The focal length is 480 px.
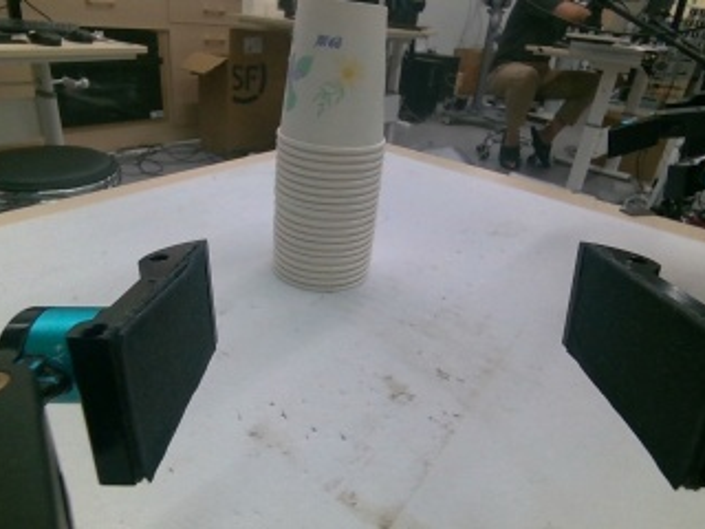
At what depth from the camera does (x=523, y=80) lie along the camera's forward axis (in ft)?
8.87

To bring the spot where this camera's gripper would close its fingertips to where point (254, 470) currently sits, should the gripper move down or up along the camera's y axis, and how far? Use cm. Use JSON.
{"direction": "down", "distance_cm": 7.9}

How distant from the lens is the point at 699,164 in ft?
0.97

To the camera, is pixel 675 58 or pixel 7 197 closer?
pixel 7 197

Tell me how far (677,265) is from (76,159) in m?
1.20

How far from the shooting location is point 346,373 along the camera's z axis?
259 mm

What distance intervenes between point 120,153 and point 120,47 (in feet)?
3.86

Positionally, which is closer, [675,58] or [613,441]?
[613,441]

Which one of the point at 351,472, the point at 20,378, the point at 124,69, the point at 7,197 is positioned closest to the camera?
the point at 20,378

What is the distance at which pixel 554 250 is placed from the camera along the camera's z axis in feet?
1.44

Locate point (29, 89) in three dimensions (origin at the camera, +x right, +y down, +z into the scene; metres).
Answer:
(-1.159, -0.629, 1.692)

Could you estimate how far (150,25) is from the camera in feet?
7.94

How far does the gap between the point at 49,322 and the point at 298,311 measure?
0.761 feet

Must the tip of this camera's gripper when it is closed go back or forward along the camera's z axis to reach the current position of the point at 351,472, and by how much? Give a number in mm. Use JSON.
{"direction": "forward", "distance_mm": 91}

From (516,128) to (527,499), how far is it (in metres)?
3.01

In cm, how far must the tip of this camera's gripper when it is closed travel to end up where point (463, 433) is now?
14.6

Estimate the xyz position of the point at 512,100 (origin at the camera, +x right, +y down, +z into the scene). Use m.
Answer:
(0.936, -0.964, 2.805)

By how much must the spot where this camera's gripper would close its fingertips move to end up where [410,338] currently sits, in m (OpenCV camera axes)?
(0.027, 0.038, 0.180)

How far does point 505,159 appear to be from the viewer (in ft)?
9.97

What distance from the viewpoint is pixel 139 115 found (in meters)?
2.58

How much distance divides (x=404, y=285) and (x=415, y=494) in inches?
6.81

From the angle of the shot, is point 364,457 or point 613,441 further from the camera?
point 613,441

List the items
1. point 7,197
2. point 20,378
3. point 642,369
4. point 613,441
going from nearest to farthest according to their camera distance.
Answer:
point 20,378 < point 642,369 < point 613,441 < point 7,197

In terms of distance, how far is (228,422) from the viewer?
0.22 meters

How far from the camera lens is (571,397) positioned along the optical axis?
26.1cm

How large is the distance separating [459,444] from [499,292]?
0.519ft

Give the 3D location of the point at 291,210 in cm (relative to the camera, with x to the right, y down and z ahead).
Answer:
(-4.0, -3.5, 31.2)
